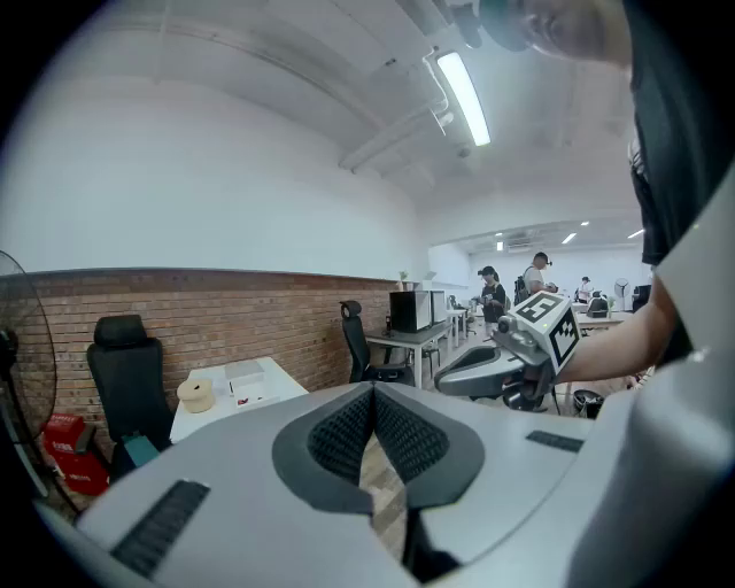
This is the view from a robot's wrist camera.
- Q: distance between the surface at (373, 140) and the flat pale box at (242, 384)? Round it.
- Approx. 229cm
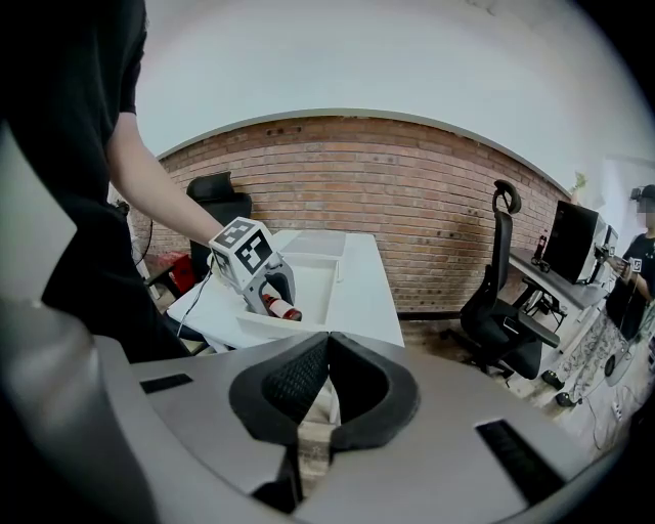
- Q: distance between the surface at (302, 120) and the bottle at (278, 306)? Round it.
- Approx. 102cm
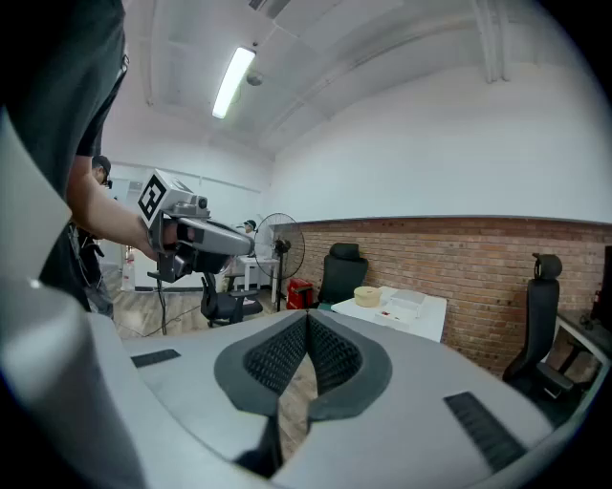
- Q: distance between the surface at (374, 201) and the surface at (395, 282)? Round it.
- Approx. 85cm
